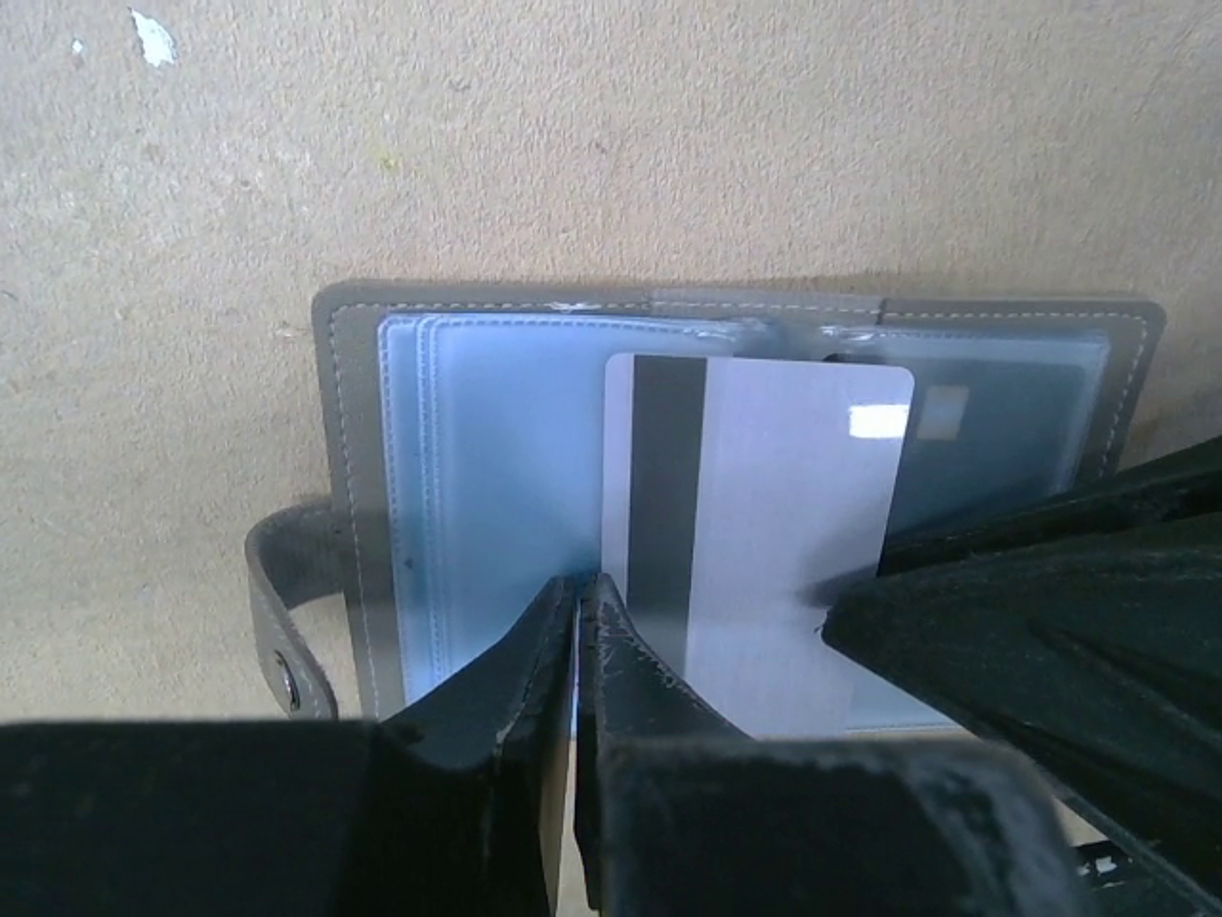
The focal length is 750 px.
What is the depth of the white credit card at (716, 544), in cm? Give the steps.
Real size ≈ 5.4 cm
Edge pixels: (602, 537), (878, 555)
Apparent size = √((878 - 602)² + (555 - 537)²) = 277 px
Distance = focal length · real size / apparent size = 750 · 5.4 / 277 = 14.6 cm
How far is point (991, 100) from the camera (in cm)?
13.0
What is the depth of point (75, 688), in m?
0.15
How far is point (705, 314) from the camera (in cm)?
13.6
